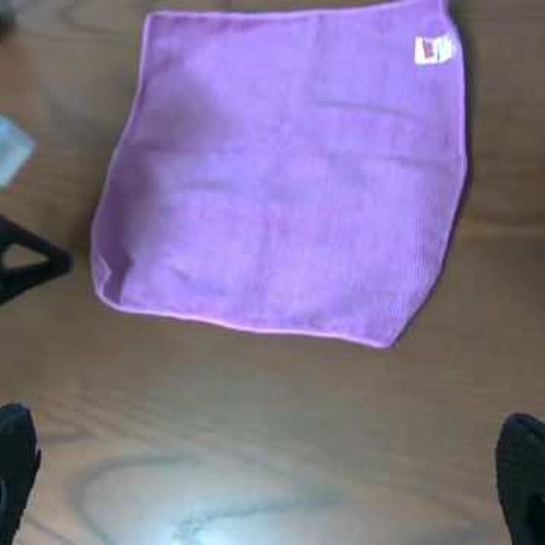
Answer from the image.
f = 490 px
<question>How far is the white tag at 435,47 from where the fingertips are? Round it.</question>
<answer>15 inches</answer>
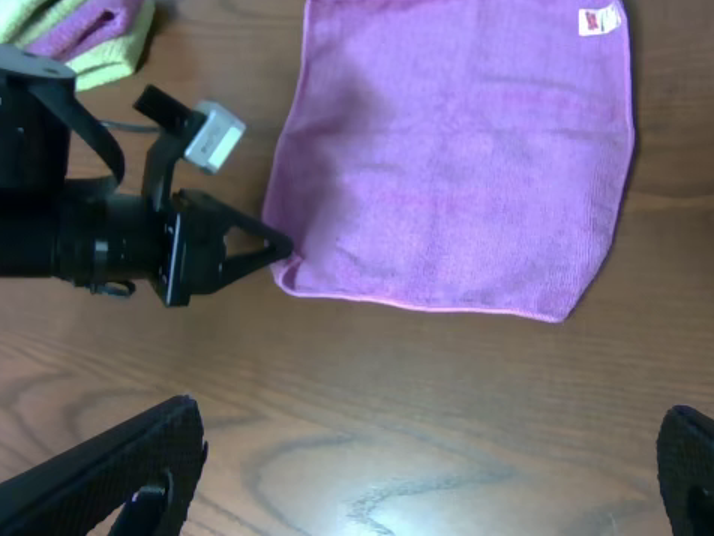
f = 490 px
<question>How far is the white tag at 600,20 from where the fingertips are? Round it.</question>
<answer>15 inches</answer>
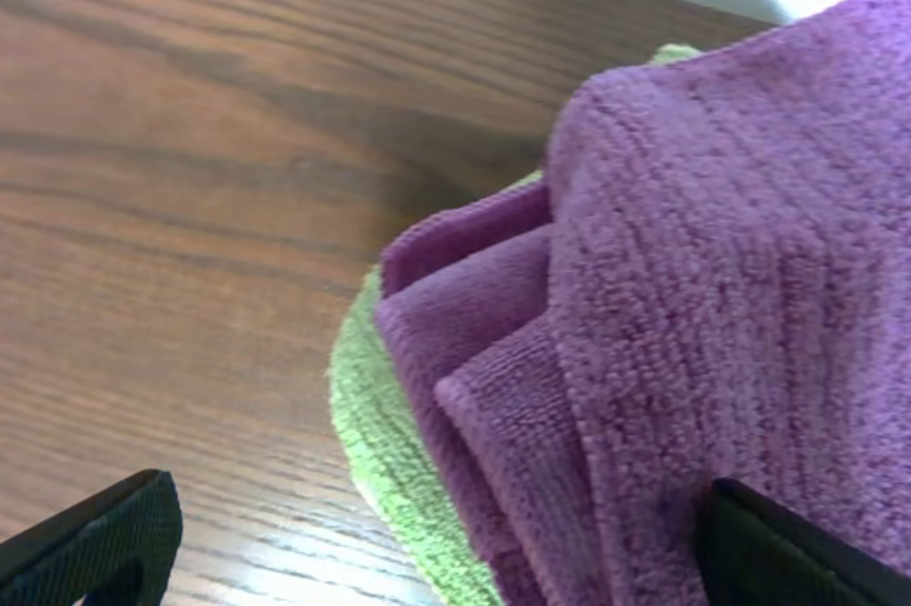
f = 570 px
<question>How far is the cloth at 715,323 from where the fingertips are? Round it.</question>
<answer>2 inches</answer>
